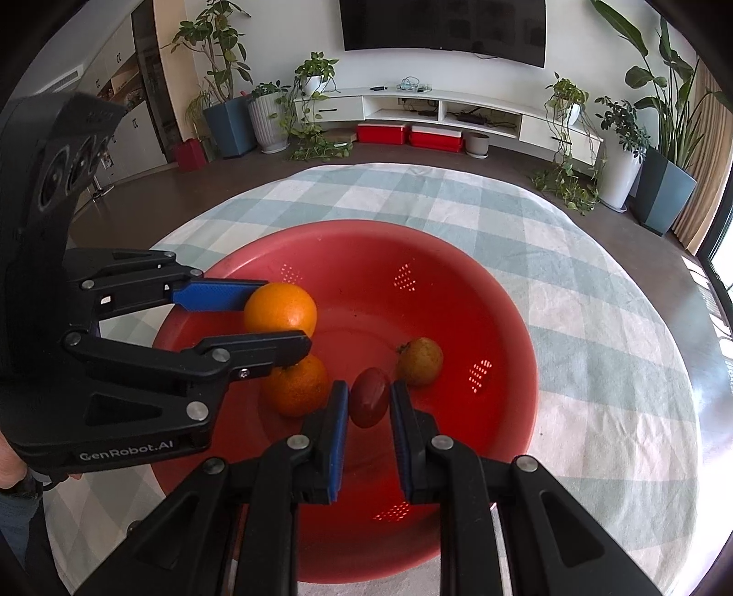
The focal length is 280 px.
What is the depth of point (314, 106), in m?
1.485
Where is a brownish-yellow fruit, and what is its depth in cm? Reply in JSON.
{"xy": [419, 360], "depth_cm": 14.9}
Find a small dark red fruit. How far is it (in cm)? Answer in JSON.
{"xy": [369, 403], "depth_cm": 11.4}
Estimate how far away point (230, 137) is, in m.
1.779
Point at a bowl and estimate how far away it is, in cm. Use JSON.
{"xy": [504, 320], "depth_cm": 12.5}
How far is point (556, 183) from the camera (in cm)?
122.6
